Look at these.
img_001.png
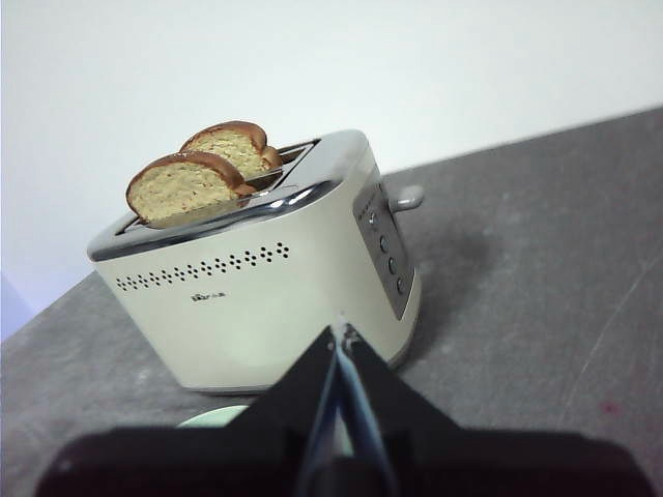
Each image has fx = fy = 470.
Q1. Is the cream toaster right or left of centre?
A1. left

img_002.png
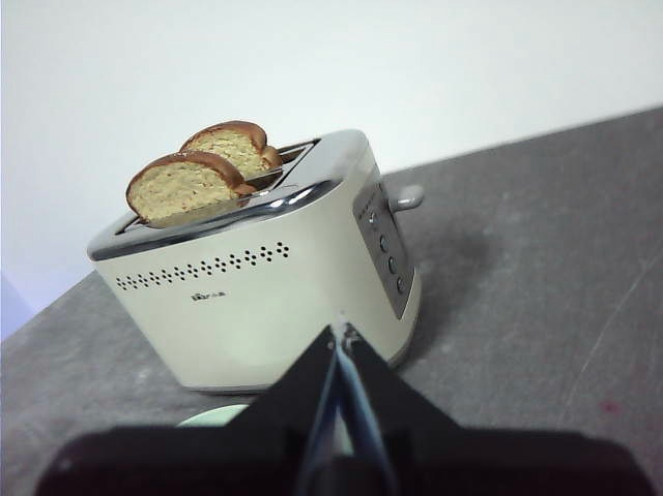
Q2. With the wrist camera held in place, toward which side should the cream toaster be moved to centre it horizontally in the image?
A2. right

